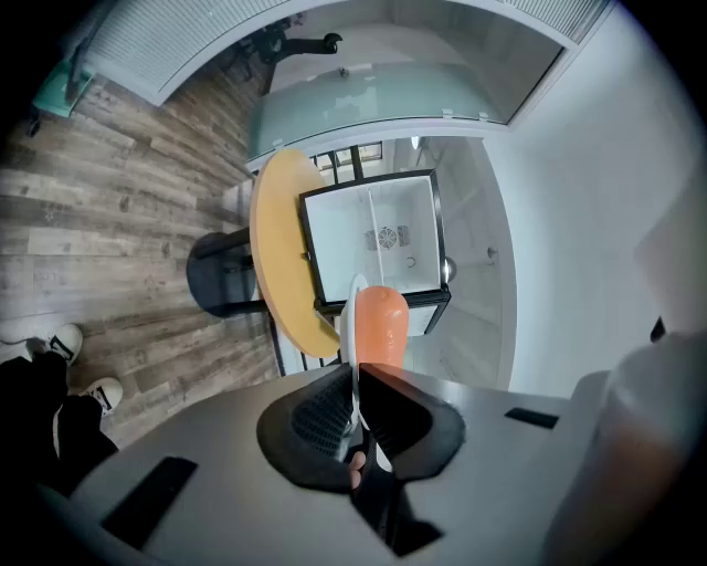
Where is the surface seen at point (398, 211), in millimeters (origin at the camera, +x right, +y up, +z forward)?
(190, 312, 694)

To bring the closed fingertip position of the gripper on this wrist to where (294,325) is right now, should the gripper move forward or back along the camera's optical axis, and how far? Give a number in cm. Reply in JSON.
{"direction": "forward", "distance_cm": 35.5}

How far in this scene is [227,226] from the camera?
39.67 inches

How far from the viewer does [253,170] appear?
1261 mm

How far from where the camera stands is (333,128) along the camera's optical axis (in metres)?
1.05

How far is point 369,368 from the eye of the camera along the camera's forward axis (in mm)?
97

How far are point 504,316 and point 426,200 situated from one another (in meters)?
1.77

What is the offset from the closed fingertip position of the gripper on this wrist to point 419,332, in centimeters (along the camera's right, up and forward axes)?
(31.9, -20.3, 69.3)

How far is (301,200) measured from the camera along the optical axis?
525mm

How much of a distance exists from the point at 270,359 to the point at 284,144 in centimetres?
189.8

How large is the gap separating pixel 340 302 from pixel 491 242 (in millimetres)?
2679

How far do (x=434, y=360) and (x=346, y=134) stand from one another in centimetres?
454.6

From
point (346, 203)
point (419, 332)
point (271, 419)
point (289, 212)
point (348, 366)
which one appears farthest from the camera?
point (419, 332)

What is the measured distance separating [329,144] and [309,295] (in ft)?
4.19

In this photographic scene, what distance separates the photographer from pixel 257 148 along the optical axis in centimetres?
116.5

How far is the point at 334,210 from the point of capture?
720mm

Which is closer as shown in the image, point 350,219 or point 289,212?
point 289,212

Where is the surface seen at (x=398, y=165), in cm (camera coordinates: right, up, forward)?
(101.5, 276.8, 341.3)

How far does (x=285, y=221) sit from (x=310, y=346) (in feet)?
1.38

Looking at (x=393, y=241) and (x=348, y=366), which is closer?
(x=348, y=366)

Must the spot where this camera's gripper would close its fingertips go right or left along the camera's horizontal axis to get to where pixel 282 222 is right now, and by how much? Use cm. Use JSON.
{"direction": "left", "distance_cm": 22.6}

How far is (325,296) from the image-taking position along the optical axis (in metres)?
0.61

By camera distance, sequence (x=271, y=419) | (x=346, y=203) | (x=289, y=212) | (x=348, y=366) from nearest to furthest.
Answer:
(x=271, y=419) < (x=348, y=366) < (x=289, y=212) < (x=346, y=203)

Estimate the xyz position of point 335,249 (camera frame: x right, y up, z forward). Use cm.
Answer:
(-9.4, 15.5, 77.0)

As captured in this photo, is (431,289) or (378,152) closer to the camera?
(431,289)

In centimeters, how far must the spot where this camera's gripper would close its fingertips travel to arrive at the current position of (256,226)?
38.9

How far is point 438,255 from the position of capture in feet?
1.72
